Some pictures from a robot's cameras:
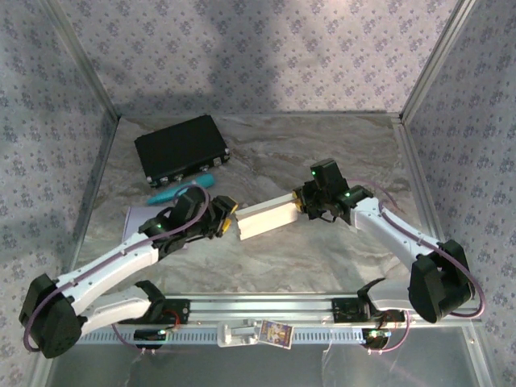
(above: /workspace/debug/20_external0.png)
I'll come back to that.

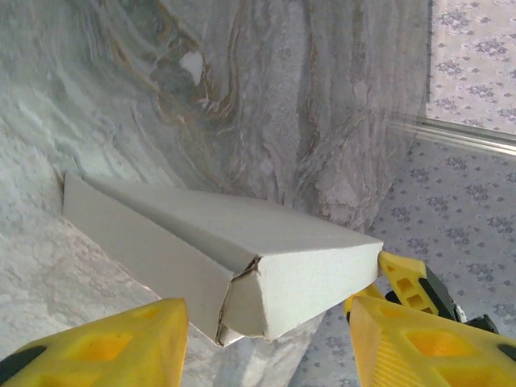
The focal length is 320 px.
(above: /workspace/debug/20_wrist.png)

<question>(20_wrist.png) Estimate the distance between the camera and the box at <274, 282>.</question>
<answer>11.2 cm</answer>
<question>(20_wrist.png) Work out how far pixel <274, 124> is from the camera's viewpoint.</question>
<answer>30.8 cm</answer>
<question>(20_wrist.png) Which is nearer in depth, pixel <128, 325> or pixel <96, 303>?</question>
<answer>pixel <128, 325></answer>
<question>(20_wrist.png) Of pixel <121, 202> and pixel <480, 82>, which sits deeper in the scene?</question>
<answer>pixel <480, 82></answer>
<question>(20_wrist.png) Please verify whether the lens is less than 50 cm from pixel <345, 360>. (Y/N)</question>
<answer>N</answer>
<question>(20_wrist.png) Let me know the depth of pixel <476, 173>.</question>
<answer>74.6 cm</answer>
